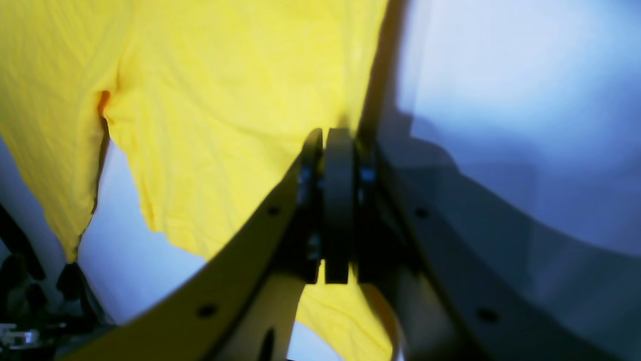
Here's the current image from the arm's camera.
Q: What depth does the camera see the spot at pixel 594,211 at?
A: Roughly 9.2 cm.
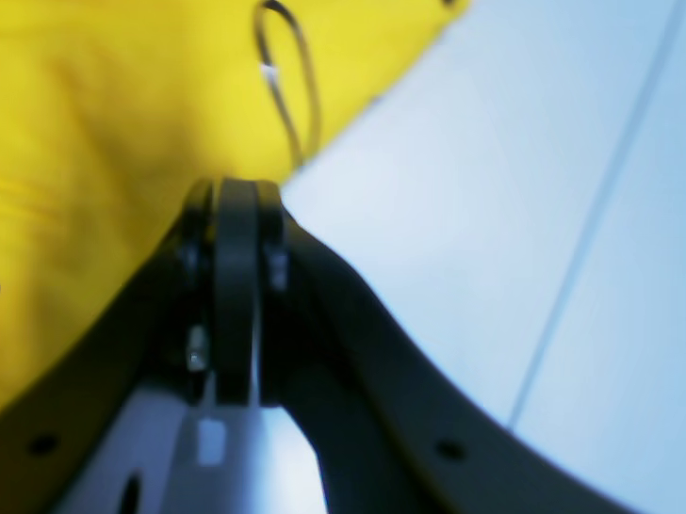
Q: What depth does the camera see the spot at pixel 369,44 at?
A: Roughly 17.5 cm.
